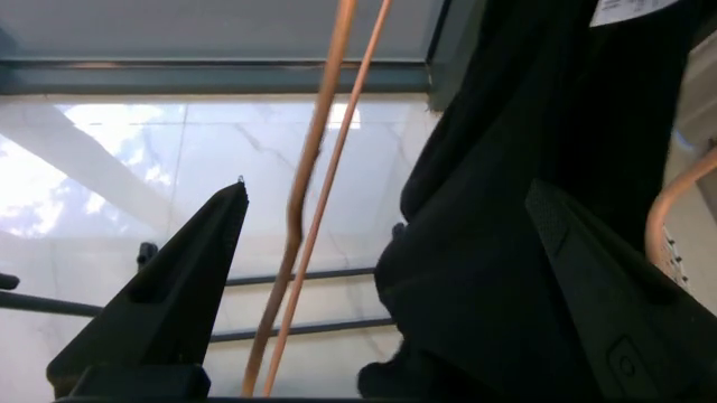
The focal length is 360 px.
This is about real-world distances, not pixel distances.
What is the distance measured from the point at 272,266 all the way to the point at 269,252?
4.3 cm

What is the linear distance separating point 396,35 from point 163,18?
693 mm

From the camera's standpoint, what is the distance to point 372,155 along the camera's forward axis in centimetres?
116.4

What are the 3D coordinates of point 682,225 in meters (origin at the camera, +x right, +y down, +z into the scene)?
(1.084, 0.081, 1.186)

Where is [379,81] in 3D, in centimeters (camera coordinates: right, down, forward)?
(7.5, -39.9, 119.9)

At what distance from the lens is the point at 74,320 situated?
944 millimetres

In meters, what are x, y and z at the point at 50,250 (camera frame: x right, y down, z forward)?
(-0.853, 0.136, 0.994)

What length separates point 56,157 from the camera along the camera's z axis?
3.532 ft

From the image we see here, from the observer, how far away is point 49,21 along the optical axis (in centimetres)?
102.4

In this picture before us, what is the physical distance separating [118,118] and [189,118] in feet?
0.728

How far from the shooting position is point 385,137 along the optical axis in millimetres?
1187

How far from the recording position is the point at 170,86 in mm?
1144

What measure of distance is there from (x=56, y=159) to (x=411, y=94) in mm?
1134

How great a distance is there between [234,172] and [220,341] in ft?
1.593

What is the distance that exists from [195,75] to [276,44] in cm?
27.5

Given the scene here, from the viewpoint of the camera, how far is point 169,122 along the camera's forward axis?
1139 millimetres

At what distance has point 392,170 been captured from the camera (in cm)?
115.5

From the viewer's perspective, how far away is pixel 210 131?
1.139 meters
